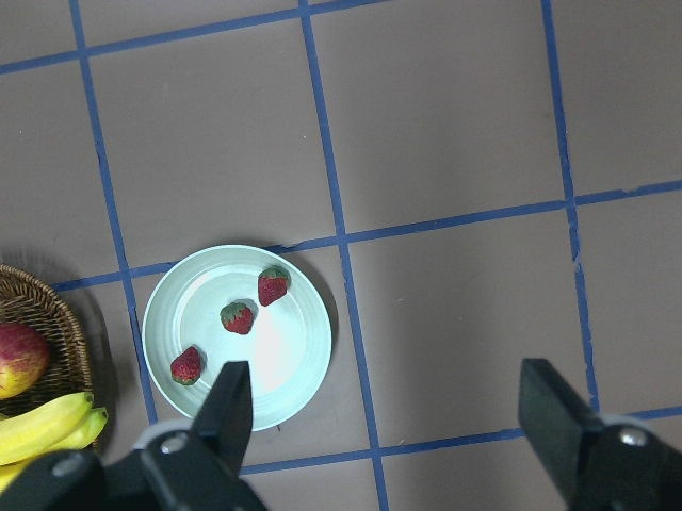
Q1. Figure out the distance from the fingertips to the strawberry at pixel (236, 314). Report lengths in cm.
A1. 36.9

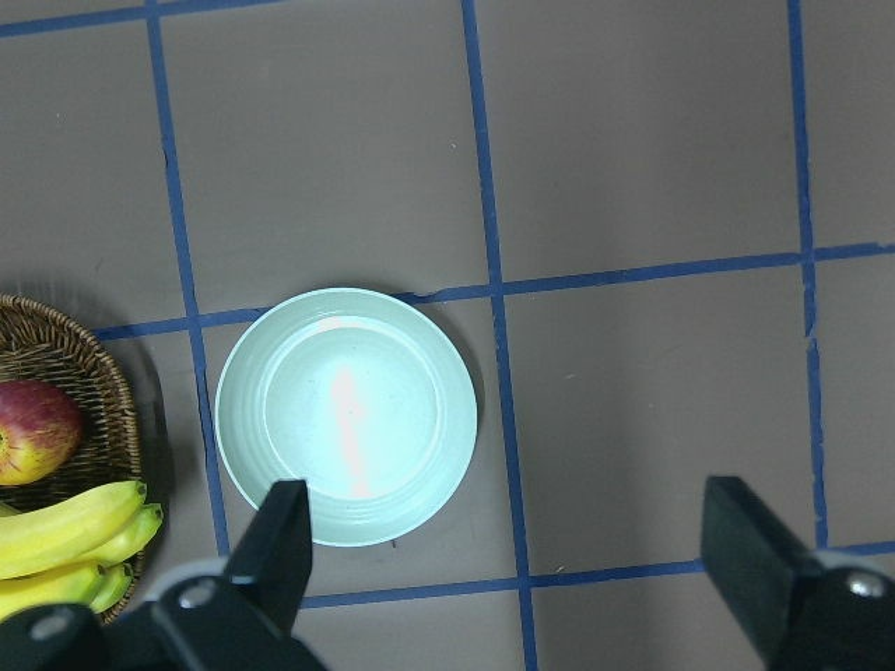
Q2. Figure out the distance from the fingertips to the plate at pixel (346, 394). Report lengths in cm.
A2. 36.3

